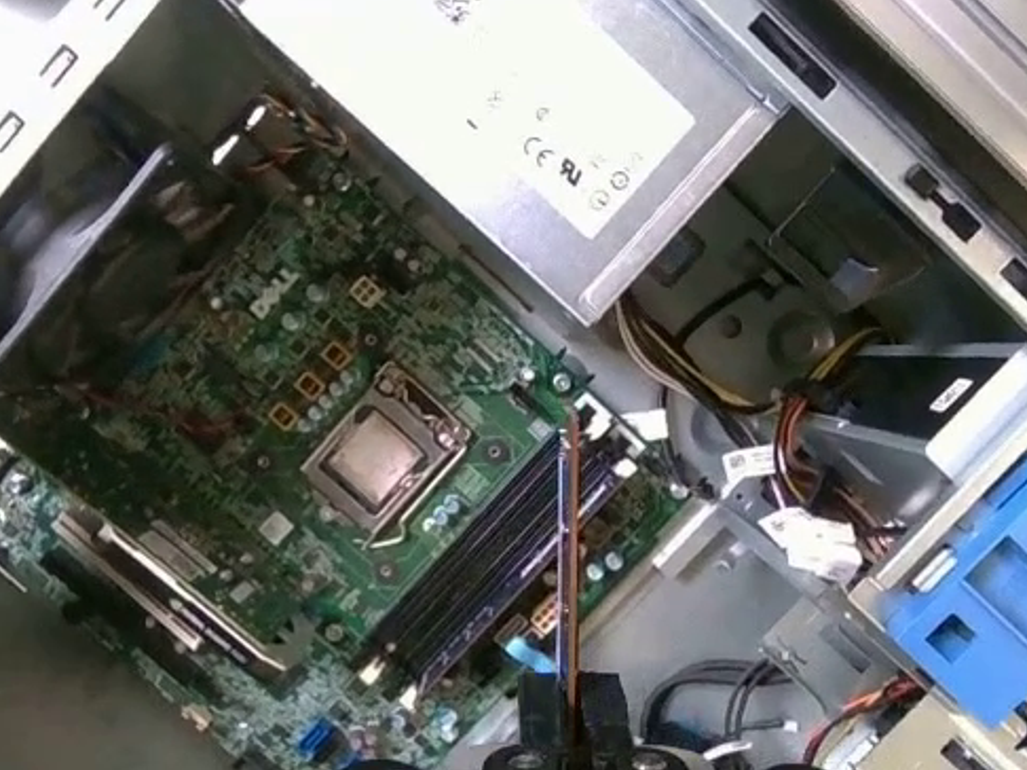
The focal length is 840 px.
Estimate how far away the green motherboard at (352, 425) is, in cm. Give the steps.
True size ≈ 24.3 cm
Edges: (138, 670), (478, 282)
Size in pixels = sqrt((478 - 138)^2 + (670 - 282)^2) = 516 px
Depth = focal length * true size / size in pixels = 840 * 24.3 / 516 = 39.6 cm
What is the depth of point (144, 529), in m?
0.33
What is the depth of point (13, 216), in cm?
23.0
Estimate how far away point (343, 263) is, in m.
0.37
